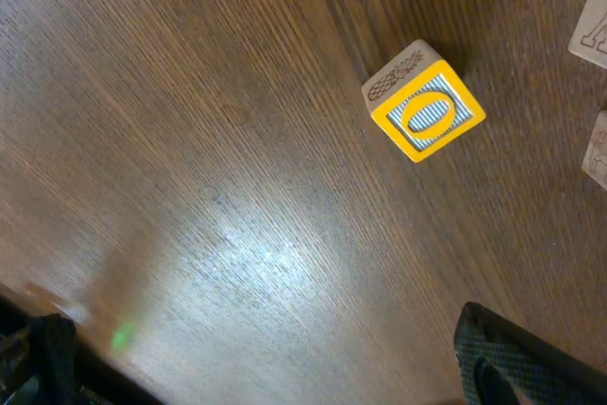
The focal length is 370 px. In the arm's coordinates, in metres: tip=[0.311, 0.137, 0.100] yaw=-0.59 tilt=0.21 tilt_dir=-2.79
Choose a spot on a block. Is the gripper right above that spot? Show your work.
Block: at (424, 107)
Where the gripper would land: (279, 144)
Offset right in the picture ≈ 0.053 m
Offset up in the picture ≈ 0.034 m
Picture right, in the arm's axes = (cos(yaw), sin(yaw)) = (cos(-0.59), sin(-0.59)) = (0.831, -0.556)
Picture up, in the arm's axes = (-sin(yaw), cos(yaw)) = (0.556, 0.831)
Move = offset right · picture right + offset up · picture up = 0.053 · (0.831, -0.556) + 0.034 · (0.556, 0.831) = (0.063, -0.001) m
Target = tip + move = (0.311, 0.137) + (0.063, -0.001) = (0.374, 0.136) m
Length of the move = √(0.063² + (-0.001)²) = 0.063 m
Lined up (within 0.02 m)? 0.063 ≥ 0.02, so no
